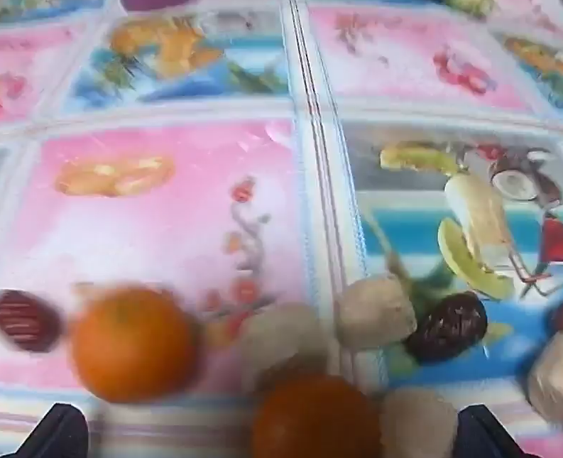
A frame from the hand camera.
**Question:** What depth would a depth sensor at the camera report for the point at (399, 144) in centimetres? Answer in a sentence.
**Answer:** The camera is separated from the point at (399, 144) by 19.8 cm.

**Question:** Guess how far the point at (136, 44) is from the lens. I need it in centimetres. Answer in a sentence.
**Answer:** Relative to the camera, the point at (136, 44) sits at a depth of 26.2 cm.

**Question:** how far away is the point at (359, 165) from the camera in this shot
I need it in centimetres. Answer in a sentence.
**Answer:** The point at (359, 165) appears at a camera distance of 18.7 cm.

